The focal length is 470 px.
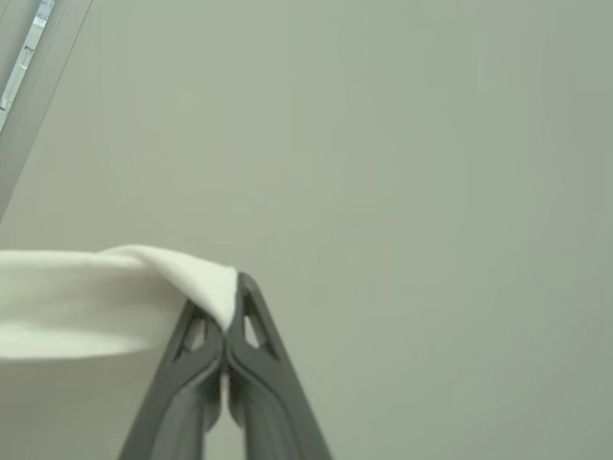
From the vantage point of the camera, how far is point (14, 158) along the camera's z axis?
0.37 metres

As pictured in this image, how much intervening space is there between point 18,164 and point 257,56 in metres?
0.23

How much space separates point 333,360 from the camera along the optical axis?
0.43m

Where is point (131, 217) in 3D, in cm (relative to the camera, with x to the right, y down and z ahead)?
(-15.5, -1.3, 40.1)

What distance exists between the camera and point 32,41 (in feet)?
1.23

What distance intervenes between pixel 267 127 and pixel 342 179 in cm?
8.1

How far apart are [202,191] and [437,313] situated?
241mm

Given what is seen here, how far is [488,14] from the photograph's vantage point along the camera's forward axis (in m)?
0.47

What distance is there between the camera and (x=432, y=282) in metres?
0.46

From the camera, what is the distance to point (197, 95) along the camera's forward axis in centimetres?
41.1

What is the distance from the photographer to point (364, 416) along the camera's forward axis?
17.36 inches

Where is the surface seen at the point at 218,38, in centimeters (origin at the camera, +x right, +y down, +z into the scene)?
(-7.7, -17.0, 41.4)

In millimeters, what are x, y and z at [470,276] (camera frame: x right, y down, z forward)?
(146, 43, 464)

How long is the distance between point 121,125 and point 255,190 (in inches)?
5.21

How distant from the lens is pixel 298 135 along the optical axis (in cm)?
43.0

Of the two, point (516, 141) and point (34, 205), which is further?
point (516, 141)

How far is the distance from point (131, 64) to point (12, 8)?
0.379ft

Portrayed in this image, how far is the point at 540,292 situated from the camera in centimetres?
47.7

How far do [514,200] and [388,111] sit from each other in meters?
0.14
